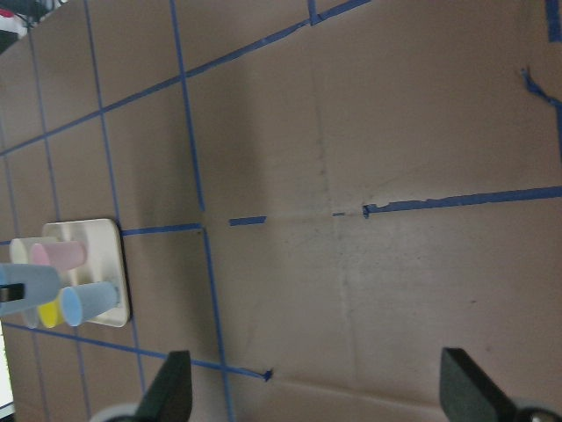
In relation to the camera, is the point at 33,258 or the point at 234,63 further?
the point at 33,258

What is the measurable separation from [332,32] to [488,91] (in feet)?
0.635

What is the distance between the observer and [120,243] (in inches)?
31.44

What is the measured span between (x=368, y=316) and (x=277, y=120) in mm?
281

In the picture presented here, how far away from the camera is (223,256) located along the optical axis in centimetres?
64.0

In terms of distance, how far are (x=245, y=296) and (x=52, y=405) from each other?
826 mm

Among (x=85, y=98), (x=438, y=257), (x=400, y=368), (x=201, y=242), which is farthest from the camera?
(x=85, y=98)

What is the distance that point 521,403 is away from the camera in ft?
1.374

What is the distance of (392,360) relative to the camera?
49.7 cm

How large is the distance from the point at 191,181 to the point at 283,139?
0.194m

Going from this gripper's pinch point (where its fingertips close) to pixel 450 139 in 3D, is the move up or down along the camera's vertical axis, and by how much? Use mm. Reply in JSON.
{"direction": "up", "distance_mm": 132}

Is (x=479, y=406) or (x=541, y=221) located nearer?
(x=479, y=406)

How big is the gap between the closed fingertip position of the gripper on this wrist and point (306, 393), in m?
0.467

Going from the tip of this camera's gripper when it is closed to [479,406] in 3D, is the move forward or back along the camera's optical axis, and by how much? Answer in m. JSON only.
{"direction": "back", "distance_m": 0.044}

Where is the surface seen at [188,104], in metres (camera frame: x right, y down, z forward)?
(-0.155, -0.165, 0.643)

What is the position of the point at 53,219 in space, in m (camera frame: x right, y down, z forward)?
(-0.547, 0.026, 0.951)

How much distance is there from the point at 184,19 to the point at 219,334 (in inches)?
19.80

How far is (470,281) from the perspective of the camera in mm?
433

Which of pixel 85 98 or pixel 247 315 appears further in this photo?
pixel 85 98

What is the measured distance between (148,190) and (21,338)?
2.523 ft

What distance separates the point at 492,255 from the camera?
1.370 ft

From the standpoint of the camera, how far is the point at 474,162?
416mm

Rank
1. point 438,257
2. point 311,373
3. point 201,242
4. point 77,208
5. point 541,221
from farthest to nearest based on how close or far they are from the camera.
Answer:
1. point 77,208
2. point 201,242
3. point 311,373
4. point 438,257
5. point 541,221

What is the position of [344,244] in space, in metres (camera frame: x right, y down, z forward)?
(0.074, 0.046, 0.514)

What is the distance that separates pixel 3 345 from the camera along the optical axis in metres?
1.240

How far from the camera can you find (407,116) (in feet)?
1.470

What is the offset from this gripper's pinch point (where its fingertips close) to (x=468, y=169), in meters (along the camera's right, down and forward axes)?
(0.178, -0.101, 0.260)
